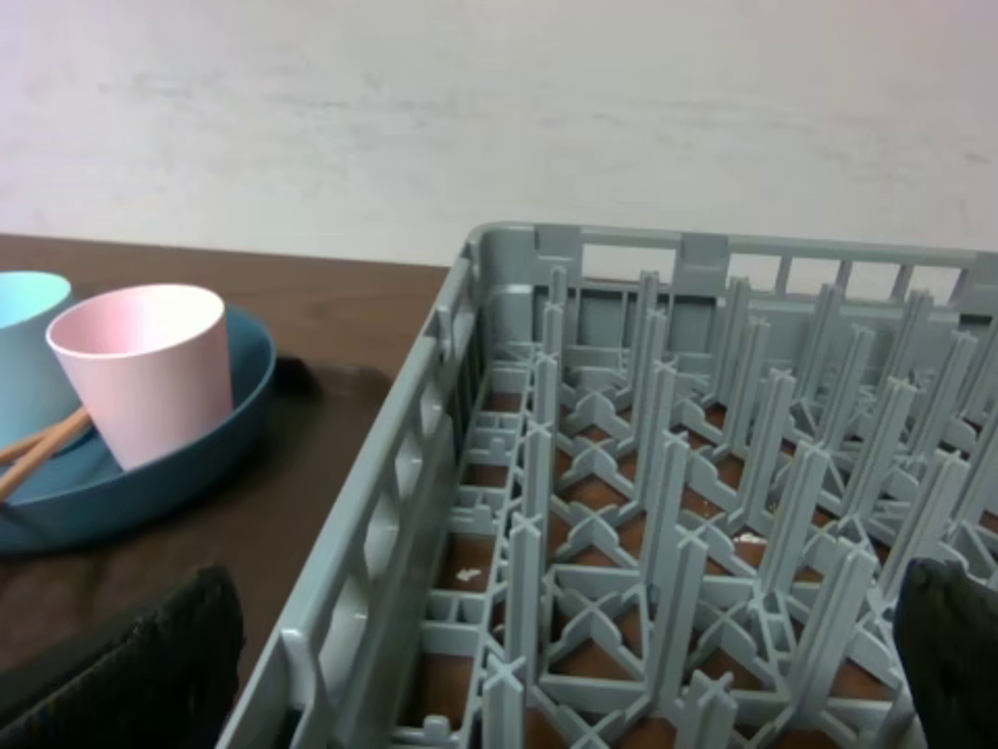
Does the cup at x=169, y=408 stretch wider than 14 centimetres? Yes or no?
no
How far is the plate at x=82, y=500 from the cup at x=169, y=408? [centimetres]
5.4 centimetres
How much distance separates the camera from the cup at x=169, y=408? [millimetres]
Close to 319 millimetres.
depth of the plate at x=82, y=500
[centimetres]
Close to 28.3 centimetres.
